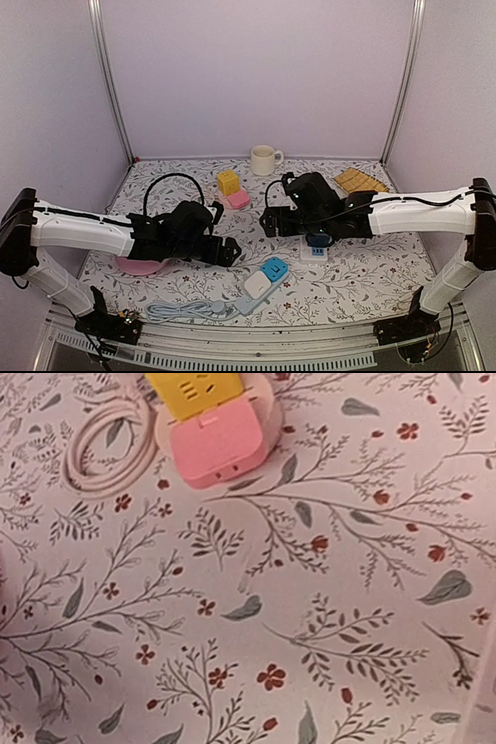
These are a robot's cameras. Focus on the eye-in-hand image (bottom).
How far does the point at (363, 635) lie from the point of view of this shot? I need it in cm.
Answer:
28.0 centimeters
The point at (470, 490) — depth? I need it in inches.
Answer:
11.6 inches
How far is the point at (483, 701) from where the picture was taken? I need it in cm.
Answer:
21.4 centimeters
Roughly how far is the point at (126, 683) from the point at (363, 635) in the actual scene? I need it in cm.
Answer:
16.5 centimeters
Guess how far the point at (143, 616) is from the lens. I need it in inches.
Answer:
13.3 inches
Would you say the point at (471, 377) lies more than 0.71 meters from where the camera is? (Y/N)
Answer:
N
